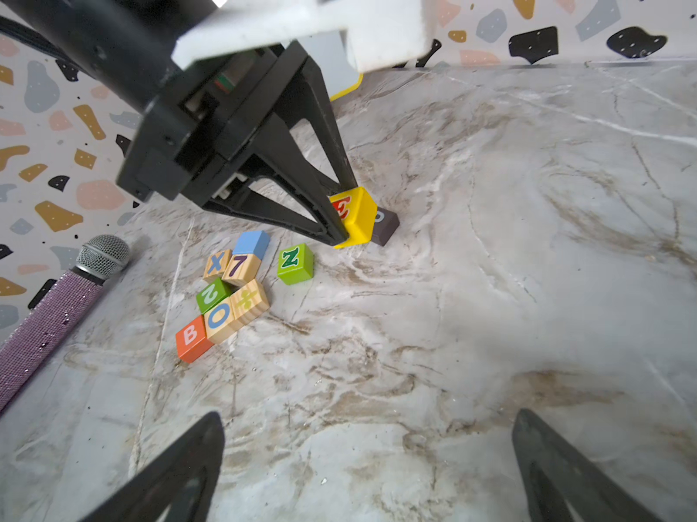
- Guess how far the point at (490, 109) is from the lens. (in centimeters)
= 31.5
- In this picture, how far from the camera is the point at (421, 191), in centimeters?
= 28.9
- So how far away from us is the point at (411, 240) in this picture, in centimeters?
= 26.3
